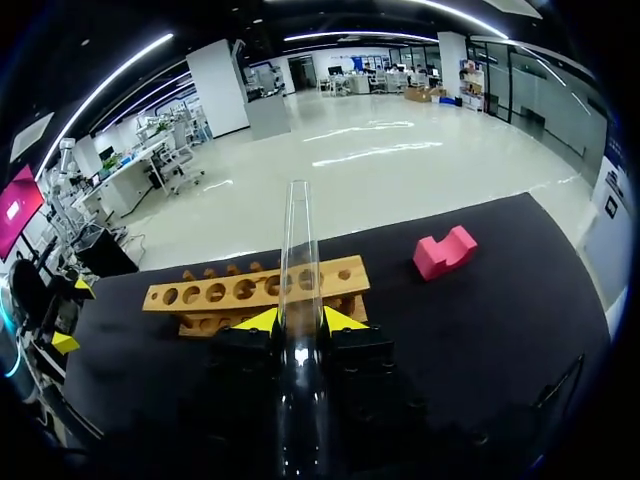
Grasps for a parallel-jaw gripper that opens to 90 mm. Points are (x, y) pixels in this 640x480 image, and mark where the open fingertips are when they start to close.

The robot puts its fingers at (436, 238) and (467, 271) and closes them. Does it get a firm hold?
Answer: Yes

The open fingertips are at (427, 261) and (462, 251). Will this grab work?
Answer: No

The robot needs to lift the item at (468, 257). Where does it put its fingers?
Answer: [[436, 239], [455, 274]]

